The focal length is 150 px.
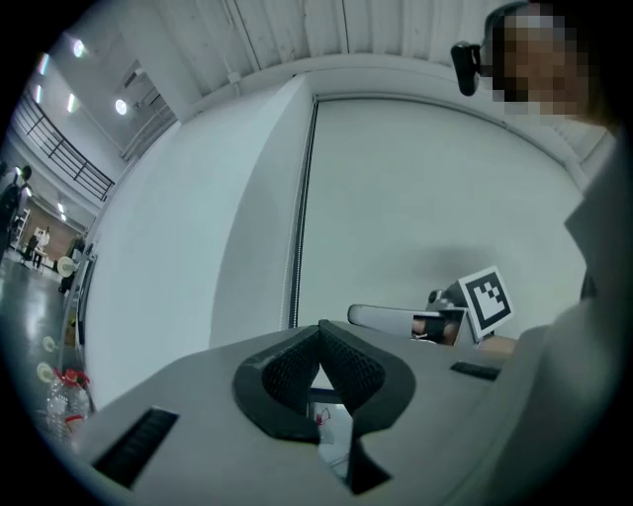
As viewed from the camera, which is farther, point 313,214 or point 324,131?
point 324,131

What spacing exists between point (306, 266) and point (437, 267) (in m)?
0.31

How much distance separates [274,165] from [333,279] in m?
0.28

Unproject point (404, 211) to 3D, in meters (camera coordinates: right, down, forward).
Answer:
(0.232, -0.107, 0.354)

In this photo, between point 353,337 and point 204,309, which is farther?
point 204,309

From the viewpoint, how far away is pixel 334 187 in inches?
16.63

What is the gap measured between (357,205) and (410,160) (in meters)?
0.29

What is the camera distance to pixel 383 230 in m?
0.35

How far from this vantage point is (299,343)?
76 mm

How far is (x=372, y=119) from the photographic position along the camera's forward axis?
55.4 centimetres

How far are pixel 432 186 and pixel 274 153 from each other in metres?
0.46

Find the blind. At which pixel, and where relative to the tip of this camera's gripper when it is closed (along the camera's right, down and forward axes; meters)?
[425,197], offset (0.306, -0.212, 0.247)

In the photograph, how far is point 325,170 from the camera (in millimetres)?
456

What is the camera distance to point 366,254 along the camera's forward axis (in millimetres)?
334

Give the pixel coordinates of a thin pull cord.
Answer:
(297, 236)

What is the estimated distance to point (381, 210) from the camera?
0.37m

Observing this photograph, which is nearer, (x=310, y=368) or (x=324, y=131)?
(x=310, y=368)

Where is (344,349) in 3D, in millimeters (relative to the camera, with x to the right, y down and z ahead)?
(16, 54, 73)

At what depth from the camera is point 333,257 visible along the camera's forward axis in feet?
1.14
